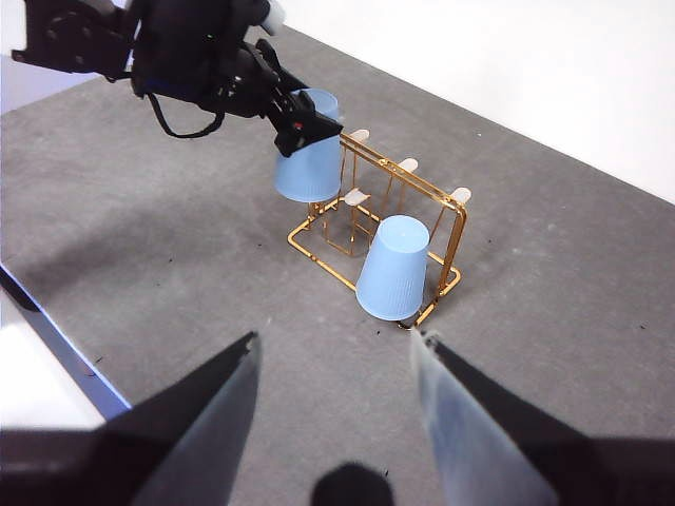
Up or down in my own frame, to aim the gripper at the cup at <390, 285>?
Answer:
down
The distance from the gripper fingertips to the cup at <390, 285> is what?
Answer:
15.3 inches
